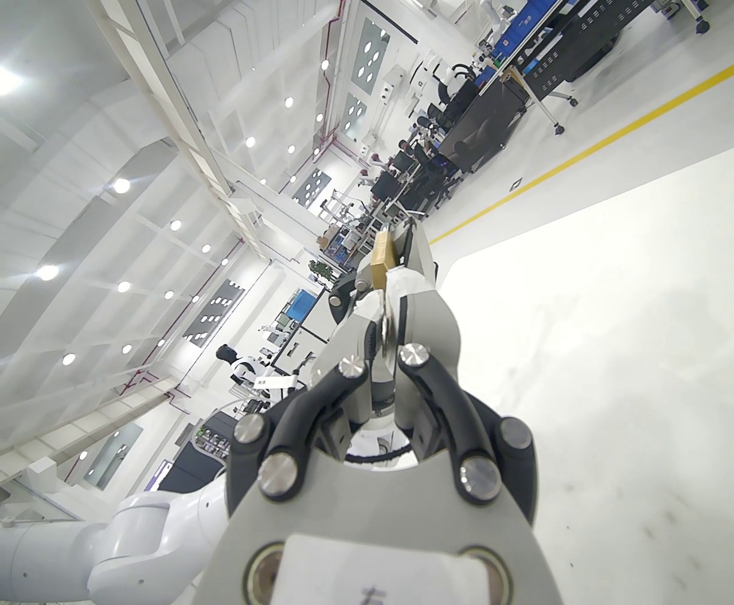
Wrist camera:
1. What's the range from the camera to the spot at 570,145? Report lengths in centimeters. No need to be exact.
The spot at 570,145 sits 220 centimeters from the camera.
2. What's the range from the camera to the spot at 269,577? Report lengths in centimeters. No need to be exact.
The spot at 269,577 sits 5 centimeters from the camera.
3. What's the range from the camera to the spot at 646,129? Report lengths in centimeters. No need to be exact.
The spot at 646,129 sits 146 centimeters from the camera.
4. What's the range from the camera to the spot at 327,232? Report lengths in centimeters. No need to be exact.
The spot at 327,232 sits 618 centimeters from the camera.
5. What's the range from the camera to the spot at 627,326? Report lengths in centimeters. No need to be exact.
The spot at 627,326 sits 26 centimeters from the camera.
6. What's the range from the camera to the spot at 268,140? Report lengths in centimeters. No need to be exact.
The spot at 268,140 sits 604 centimeters from the camera.
